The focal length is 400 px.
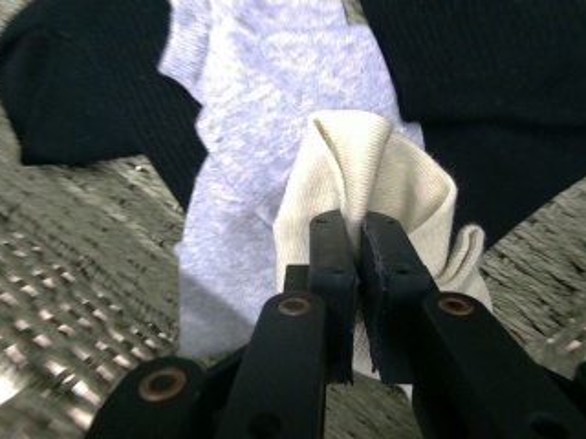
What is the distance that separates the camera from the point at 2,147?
0.197 m

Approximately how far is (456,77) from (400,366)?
0.369 ft

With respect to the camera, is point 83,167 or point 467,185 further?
point 83,167

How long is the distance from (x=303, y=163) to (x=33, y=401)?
0.109 metres

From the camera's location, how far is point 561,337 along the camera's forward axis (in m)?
0.155

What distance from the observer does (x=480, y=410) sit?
5.0 centimetres

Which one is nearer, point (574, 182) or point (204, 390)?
point (204, 390)

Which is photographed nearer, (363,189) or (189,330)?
(363,189)

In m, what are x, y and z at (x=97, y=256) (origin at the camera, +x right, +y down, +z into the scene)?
(-0.093, 0.018, 0.196)

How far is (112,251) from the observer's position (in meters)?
0.194

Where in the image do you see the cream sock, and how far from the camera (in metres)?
(368, 180), 0.120 metres

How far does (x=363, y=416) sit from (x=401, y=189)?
11.4 cm

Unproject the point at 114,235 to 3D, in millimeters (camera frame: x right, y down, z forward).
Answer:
(-84, 7, 192)

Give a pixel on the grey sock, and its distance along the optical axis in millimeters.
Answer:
[268,101], 146 millimeters

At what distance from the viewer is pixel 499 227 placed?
0.157 metres

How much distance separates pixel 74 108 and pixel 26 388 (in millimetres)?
111

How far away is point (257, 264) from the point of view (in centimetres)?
15.6

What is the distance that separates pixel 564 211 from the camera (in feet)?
0.501

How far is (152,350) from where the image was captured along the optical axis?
0.578ft
